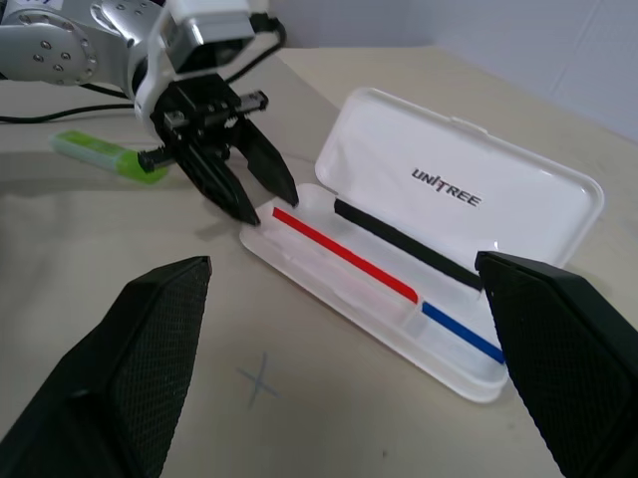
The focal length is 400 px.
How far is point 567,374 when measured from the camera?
0.218 feet

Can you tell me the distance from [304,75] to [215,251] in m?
0.403

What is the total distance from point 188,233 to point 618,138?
610 millimetres

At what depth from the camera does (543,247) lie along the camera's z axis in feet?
0.812

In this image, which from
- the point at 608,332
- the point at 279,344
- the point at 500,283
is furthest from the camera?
the point at 279,344

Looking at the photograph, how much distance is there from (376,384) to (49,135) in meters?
0.364

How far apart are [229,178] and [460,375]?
0.585 feet

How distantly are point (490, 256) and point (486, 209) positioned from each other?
7.28 inches

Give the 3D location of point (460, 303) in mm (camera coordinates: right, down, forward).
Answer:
(94, 42, 254)

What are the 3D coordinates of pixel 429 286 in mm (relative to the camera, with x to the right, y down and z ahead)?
(77, 32, 264)

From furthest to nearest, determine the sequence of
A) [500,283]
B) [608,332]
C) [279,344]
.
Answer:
[279,344]
[500,283]
[608,332]

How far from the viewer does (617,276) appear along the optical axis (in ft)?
1.016

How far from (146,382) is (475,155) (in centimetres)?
26.3

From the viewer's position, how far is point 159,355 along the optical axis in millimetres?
70

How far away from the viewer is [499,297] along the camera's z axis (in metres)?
0.091

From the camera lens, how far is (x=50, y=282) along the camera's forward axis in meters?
0.243

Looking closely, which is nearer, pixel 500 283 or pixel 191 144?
pixel 500 283

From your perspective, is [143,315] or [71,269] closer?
[143,315]

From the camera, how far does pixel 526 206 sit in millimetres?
255

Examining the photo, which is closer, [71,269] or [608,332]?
[608,332]

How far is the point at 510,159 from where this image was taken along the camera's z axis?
0.263 meters

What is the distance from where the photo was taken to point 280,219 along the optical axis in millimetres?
305

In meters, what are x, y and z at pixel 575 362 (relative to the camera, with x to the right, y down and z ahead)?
(0.043, 0.021, 0.065)
